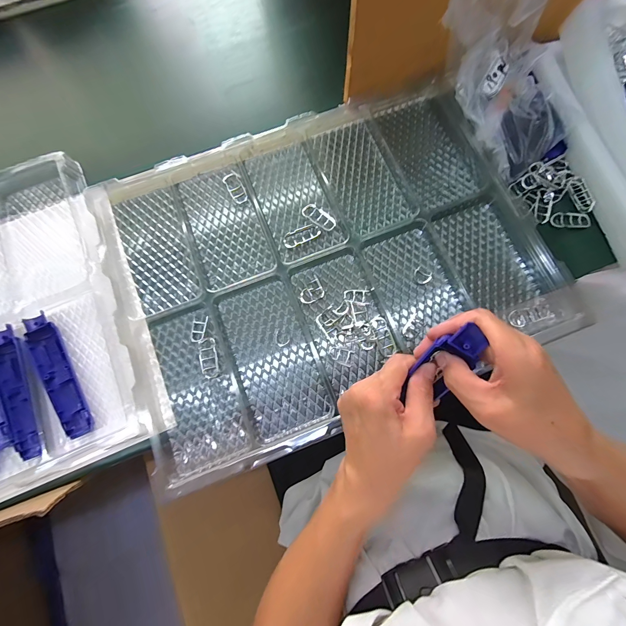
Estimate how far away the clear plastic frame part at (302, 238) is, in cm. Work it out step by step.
Edge pixels: (283, 244), (320, 228)
True size ≈ 5.6 cm
Size in the image = √((320 − 283)² + (244 − 228)²) = 40 px
Focal length ≈ 300 px
Distance from the camera = focal length × true size ÷ size in the image = 300 × 5.6 ÷ 40 = 42.0 cm
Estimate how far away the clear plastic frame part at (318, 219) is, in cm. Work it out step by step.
Edge pixels: (304, 207), (334, 228)
True size ≈ 5.3 cm
Size in the image = √((334 − 304)² + (228 − 207)²) = 37 px
Distance from the camera = focal length × true size ÷ size in the image = 300 × 5.3 ÷ 37 = 43.0 cm
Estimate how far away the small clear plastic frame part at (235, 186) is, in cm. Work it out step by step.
Edge pixels: (228, 174), (244, 203)
True size ≈ 5.0 cm
Size in the image = √((244 − 228)² + (203 − 174)²) = 33 px
Distance from the camera = focal length × true size ÷ size in the image = 300 × 5.0 ÷ 33 = 45.5 cm
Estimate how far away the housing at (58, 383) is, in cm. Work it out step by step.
Edge pixels: (35, 318), (81, 436)
True size ≈ 16.0 cm
Size in the image = √((81 − 35)² + (436 − 318)²) = 127 px
Distance from the camera = focal length × true size ÷ size in the image = 300 × 16.0 ÷ 127 = 37.8 cm
